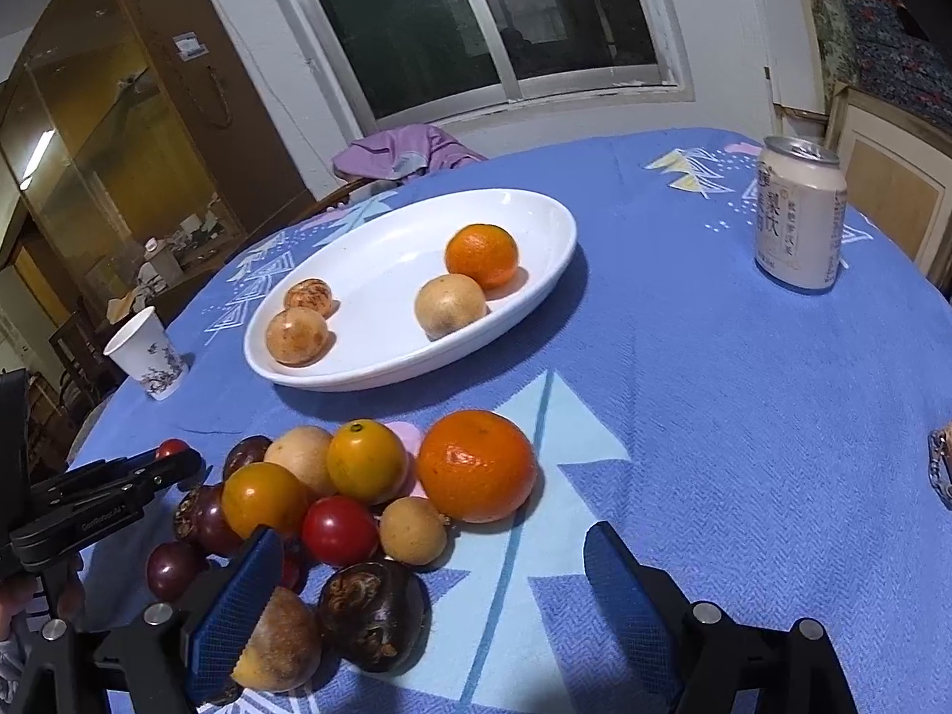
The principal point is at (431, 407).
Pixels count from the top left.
how far is the mandarin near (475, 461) from the camera along each axis (x forward, y right, z down)? give three numbers in cm.
Answer:
(14.6, 1.4, 1.6)
